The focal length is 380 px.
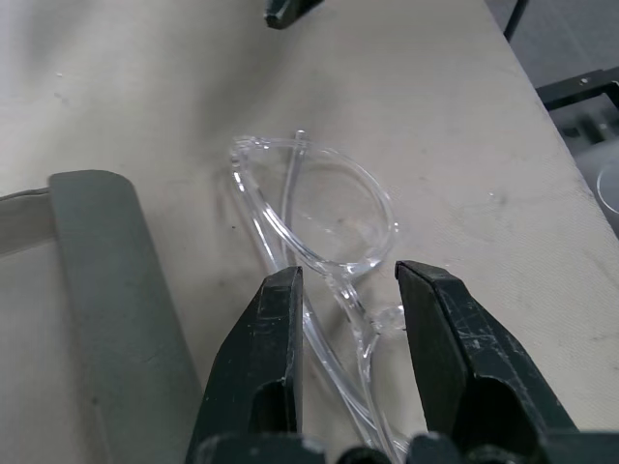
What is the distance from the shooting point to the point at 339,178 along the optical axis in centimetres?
14.4

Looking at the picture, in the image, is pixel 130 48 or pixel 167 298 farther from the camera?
pixel 130 48

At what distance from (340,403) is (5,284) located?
0.110 m

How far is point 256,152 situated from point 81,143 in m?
0.069

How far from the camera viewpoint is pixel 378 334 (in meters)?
0.119

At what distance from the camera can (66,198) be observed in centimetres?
11.2

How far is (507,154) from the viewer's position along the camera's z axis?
150 millimetres

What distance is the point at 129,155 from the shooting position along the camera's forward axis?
0.145 metres

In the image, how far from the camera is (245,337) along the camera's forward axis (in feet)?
0.231

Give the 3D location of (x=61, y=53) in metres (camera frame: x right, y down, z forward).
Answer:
(-0.108, -0.079, 0.164)

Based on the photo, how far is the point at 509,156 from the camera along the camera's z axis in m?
0.150

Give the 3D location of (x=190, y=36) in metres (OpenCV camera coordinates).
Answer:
(-0.053, -0.089, 0.169)

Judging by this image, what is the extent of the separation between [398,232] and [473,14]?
12.1 cm

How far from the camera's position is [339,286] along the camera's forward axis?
12.5cm

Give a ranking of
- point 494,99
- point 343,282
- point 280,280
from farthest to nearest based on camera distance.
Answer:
point 494,99
point 343,282
point 280,280

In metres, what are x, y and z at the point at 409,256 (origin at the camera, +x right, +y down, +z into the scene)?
(0.035, 0.008, 0.133)

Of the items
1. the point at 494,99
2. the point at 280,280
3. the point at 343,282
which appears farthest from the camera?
the point at 494,99

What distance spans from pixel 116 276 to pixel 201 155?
0.060 m

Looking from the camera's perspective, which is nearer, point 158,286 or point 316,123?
point 158,286

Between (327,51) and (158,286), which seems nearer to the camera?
(158,286)

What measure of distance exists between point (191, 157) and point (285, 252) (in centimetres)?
5.3

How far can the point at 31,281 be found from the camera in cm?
11.9
